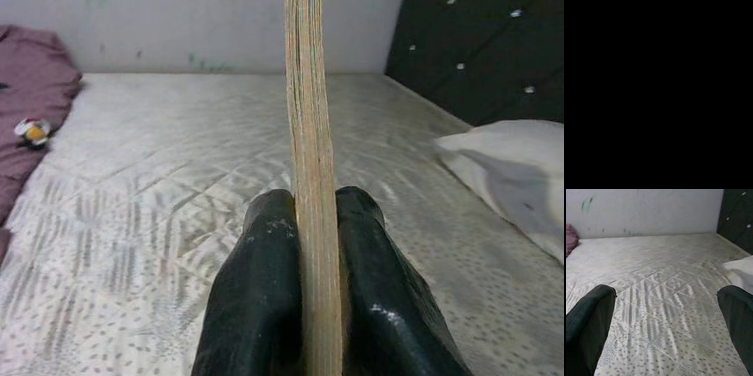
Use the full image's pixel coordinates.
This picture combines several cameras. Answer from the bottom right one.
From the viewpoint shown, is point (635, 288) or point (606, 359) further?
point (635, 288)

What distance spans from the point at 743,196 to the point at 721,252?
1.286 feet

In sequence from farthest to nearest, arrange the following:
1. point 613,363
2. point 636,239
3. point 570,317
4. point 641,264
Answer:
1. point 636,239
2. point 641,264
3. point 613,363
4. point 570,317

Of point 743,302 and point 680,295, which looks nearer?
point 743,302

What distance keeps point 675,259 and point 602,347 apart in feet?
3.071

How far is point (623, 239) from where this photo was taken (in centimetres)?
133.6

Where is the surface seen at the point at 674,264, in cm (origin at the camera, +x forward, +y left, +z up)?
(93.8, -8.7, 10.4)

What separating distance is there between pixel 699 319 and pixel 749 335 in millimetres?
527

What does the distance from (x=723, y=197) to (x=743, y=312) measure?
4.811ft

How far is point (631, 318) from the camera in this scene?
0.583m

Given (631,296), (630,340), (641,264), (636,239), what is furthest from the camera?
(636,239)

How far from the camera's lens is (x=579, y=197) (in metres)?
1.201

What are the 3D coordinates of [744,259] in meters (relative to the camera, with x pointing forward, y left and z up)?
(0.737, -0.390, 0.102)

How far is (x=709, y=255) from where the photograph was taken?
3.453ft

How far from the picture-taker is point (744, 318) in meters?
0.079

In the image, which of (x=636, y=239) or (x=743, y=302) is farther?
(x=636, y=239)

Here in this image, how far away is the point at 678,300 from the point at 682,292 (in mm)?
63

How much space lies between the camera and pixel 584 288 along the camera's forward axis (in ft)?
2.431

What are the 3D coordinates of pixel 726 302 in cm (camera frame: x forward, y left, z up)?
(9.6, -4.0, -1.2)

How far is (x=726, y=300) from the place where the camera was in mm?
96

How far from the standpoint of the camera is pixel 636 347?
48.5cm

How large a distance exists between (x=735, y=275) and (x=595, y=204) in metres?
1.158

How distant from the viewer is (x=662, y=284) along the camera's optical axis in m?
0.768
